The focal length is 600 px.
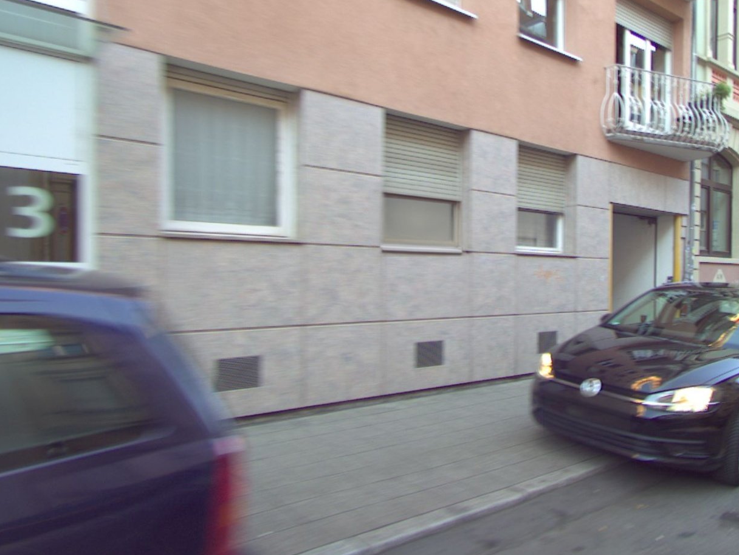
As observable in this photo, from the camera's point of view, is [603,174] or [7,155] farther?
[603,174]

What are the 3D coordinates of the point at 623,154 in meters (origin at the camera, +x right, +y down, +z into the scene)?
(3.96, -1.85, 9.10)

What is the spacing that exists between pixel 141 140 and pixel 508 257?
14.6ft

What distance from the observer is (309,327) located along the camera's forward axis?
5.93 m

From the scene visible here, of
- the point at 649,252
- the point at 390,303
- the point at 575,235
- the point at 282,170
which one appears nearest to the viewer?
the point at 282,170

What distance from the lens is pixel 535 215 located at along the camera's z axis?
28.7 ft

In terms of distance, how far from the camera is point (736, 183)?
39.9 feet

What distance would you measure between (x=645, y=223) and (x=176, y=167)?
28.7 feet

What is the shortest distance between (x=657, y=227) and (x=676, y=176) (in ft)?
3.35

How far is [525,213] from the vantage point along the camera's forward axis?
8.65 m

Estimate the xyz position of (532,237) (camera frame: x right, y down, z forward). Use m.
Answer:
(2.40, -0.57, 8.70)

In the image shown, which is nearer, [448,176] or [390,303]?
[390,303]

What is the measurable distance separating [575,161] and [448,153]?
2.37 meters

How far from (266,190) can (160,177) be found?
1020mm

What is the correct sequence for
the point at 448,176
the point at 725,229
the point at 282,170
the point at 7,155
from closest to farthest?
the point at 7,155 < the point at 282,170 < the point at 448,176 < the point at 725,229

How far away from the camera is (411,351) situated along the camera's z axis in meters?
6.67

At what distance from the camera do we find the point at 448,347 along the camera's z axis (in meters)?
6.99

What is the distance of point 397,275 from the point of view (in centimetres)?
652

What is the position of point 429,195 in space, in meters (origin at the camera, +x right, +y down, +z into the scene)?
(0.71, -0.93, 7.06)

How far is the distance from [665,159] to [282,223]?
281 inches

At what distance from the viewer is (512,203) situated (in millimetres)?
7599

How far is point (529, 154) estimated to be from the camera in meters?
8.13

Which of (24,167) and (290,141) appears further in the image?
(290,141)
